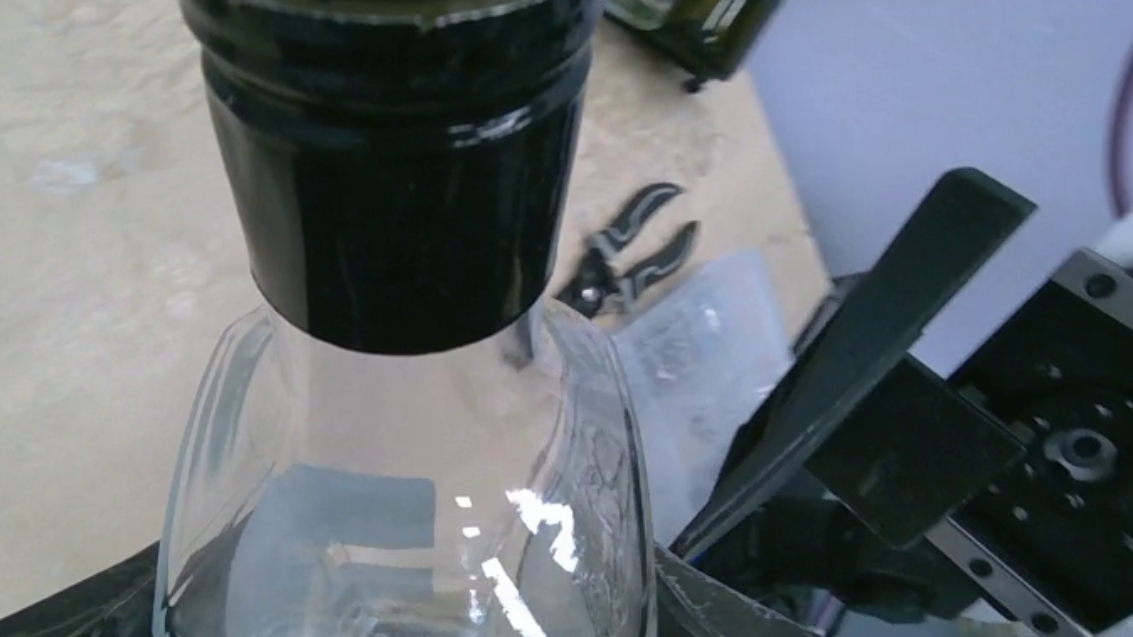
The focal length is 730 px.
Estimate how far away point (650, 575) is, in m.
0.10
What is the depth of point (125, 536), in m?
0.28
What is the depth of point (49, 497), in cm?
26.8
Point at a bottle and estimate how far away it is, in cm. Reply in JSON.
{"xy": [406, 609], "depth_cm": 8.3}
